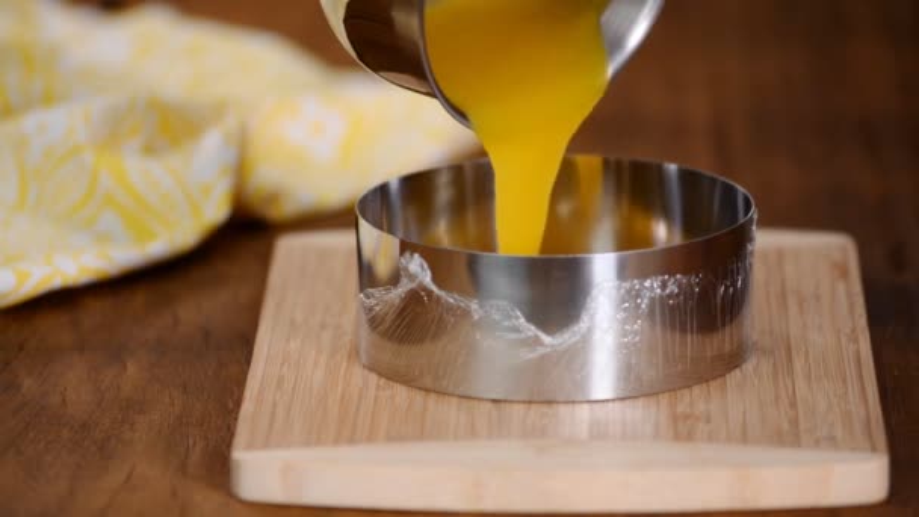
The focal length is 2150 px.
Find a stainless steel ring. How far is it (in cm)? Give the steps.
Location: (560, 301)
Endpoints: (360, 292), (750, 277)
Size in the image = sqrt((750 - 360)^2 + (292 - 277)^2) = 390 px
Physical size ≈ 15.9 cm
Depth = focal length * physical size / size in the image = 2150 * 15.9 / 390 = 87.7 cm
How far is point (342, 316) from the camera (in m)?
0.985
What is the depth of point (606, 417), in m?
0.849
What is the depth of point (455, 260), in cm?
85.9
